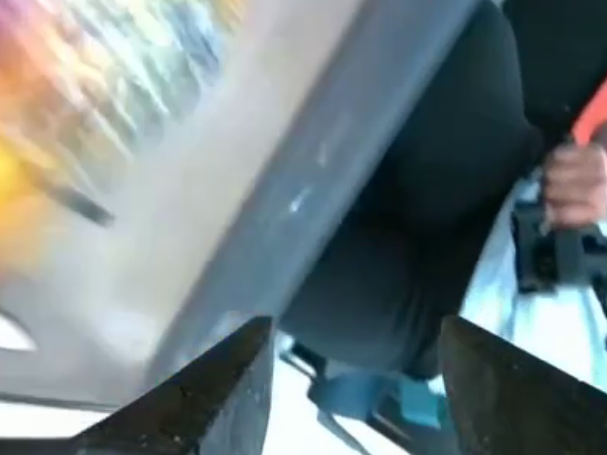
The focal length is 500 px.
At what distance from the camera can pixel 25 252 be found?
163 millimetres

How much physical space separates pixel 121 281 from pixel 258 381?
0.442 ft

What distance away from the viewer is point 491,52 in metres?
0.502

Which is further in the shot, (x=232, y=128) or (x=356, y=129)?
(x=356, y=129)

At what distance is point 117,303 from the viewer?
20.5 cm

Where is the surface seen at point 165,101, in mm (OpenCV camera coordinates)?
(-50, -45, 184)

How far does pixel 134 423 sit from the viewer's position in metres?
0.060

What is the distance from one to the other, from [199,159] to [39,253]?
0.236 ft

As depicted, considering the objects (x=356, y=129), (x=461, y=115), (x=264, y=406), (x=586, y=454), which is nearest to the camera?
(x=586, y=454)

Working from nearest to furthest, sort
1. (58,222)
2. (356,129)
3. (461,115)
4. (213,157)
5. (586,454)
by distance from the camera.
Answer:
(586,454) < (58,222) < (213,157) < (356,129) < (461,115)

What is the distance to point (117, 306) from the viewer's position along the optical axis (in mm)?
206

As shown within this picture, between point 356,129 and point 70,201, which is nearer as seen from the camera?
point 70,201

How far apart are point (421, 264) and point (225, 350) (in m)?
0.552

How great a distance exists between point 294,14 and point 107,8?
0.089m

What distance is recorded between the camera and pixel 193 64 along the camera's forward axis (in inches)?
7.34

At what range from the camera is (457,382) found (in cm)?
9.3

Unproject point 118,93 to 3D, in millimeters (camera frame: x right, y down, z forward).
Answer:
(-61, -44, 167)

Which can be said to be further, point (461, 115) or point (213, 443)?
point (461, 115)

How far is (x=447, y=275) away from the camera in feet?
1.954

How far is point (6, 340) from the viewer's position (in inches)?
6.71

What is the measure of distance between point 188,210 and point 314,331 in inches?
15.26

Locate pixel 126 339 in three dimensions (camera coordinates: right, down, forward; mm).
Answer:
(-77, 49, 218)

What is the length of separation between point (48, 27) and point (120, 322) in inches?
4.67
